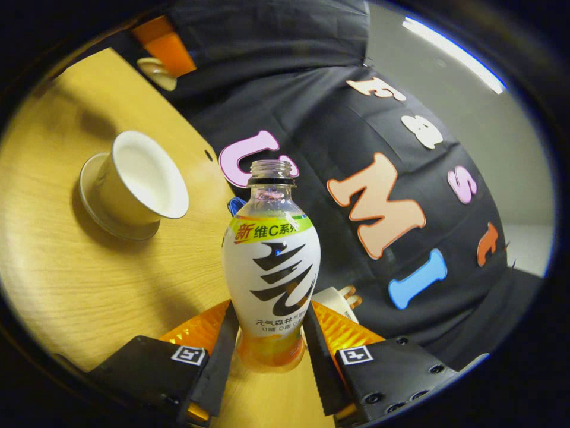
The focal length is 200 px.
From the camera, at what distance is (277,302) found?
94 millimetres

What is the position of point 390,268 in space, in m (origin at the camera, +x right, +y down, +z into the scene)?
(0.416, 0.236, 0.640)

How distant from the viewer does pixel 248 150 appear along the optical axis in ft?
2.565

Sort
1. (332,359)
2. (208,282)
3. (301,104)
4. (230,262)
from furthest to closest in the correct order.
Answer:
(301,104) > (208,282) > (230,262) > (332,359)

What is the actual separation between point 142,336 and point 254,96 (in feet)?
3.530

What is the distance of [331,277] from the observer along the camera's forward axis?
0.665 meters

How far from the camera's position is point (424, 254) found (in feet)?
2.064

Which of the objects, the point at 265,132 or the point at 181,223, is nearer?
the point at 181,223

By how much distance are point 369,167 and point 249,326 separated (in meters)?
0.786

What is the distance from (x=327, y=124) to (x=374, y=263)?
2.290 feet

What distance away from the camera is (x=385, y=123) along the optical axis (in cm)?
75.1

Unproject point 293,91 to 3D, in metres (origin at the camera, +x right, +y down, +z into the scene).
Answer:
(0.055, -0.732, 0.814)

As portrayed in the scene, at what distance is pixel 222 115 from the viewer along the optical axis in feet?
2.648

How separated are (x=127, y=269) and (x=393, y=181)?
2.846 ft

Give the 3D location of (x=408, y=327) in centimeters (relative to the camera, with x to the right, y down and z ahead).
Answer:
(53.2, 52.8, 53.4)

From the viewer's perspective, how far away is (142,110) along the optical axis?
30.5 centimetres

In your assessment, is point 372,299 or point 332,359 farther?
point 372,299

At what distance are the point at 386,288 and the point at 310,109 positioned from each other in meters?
0.957

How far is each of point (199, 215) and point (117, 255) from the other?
24.5 cm

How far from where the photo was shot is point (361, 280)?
25.42 inches

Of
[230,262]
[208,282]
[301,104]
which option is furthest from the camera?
[301,104]

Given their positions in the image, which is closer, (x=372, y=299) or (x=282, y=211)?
(x=282, y=211)

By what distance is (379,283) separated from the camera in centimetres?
63.1
